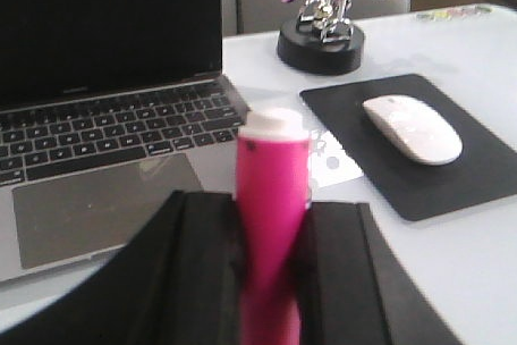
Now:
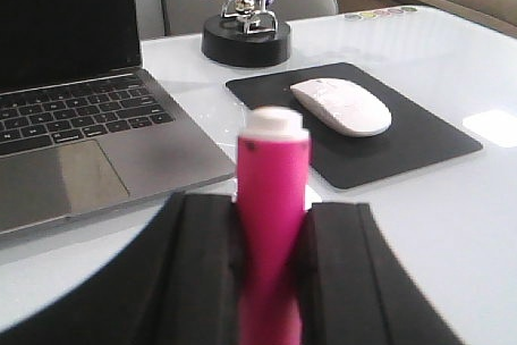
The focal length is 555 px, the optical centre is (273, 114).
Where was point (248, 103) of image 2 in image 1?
[322, 118]
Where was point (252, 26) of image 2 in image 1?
[328, 34]
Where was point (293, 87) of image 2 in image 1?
[365, 105]
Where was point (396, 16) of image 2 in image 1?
[469, 18]
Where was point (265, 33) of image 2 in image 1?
[340, 42]
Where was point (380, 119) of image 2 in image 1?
[450, 148]
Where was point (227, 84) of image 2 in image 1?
[301, 94]
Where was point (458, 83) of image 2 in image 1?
out of view
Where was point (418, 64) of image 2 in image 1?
[490, 78]
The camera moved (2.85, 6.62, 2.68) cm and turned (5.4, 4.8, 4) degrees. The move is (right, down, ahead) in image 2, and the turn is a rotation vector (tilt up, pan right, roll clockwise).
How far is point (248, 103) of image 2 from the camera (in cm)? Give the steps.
In image 1: (322, 118)
Lens distortion: small
With the camera's turn undone = (322, 118) rotated by (-5.4, -4.8, -4) degrees = (277, 169)
Parallax in y = 169 - 103 = 66 px
Pixels from centre = 169 - 114 = 55 px
Depth = (focal length * move down - pixels from centre * move ahead) / parallax = (555 * 6.62 - 55 * 2.68) / 66 = (3674.1 - 147.4) / 66 = 3526.7 / 66 = 53.4 cm
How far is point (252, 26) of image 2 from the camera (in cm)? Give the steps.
In image 1: (328, 34)
Lens distortion: small
With the camera's turn undone = (328, 34) rotated by (-5.4, -4.8, -4) degrees = (277, 85)
Parallax in y = 85 - 26 = 59 px
Pixels from centre = 85 - 114 = -29 px
Depth = (focal length * move down - pixels from centre * move ahead) / parallax = (555 * 6.62 - (-29) * 2.68) / 59 = (3674.1 - (-77.72)) / 59 = 3751.82 / 59 = 63.6 cm
